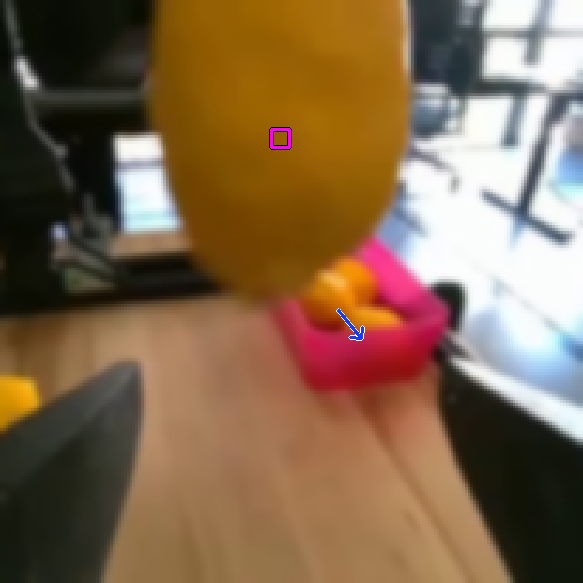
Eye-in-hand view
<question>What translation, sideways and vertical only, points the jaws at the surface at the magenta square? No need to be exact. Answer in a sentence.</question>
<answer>You'd go 0.01 m to the left and 0.05 m up.</answer>
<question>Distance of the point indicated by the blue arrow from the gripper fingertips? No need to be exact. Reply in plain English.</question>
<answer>Around 0.32 m to the point indicated by the blue arrow.</answer>
